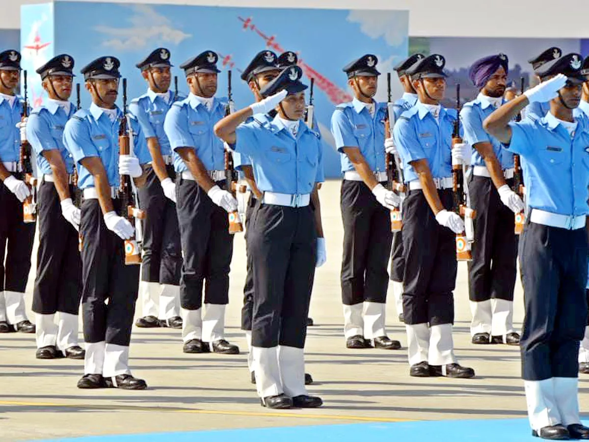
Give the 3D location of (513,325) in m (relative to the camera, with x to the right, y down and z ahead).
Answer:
(2.01, 0.95, 24.59)

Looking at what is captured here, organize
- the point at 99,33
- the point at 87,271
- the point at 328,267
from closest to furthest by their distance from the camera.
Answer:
the point at 87,271, the point at 328,267, the point at 99,33

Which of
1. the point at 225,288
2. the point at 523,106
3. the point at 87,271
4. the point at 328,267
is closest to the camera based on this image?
the point at 523,106

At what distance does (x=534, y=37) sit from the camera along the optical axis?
67209 millimetres

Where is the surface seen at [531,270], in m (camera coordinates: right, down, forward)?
(1.38, 0.29, 15.67)

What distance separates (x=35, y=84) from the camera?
172 ft

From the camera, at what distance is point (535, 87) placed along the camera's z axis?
15.5 m

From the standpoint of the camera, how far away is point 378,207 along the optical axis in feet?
73.6

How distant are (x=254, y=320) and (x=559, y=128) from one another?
2645 millimetres

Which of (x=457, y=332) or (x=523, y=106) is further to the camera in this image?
(x=457, y=332)

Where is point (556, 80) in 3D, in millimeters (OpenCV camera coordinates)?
(1476, -790, 15145)

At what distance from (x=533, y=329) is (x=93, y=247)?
3.88 metres

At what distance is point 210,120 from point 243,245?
656 inches

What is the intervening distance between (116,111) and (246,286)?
5.20ft

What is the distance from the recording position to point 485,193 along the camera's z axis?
886 inches

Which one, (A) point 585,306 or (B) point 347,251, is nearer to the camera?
(A) point 585,306

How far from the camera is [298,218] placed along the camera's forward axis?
17185mm

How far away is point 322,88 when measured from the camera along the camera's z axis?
59672mm

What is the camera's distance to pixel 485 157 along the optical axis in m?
21.8

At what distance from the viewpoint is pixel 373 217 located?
2253 cm

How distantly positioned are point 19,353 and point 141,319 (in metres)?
3.40

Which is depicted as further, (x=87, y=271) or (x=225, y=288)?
(x=225, y=288)

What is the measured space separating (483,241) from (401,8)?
144 ft
